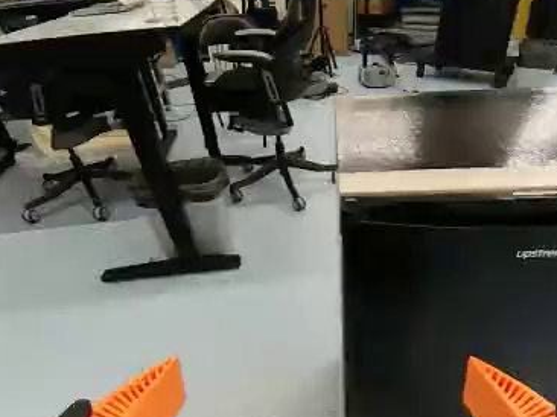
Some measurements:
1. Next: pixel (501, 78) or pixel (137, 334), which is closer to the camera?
Pixel (137, 334).
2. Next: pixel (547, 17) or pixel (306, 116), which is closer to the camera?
Pixel (306, 116).
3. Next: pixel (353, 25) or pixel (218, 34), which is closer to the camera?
Pixel (218, 34).
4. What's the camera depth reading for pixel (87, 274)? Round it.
157 centimetres.
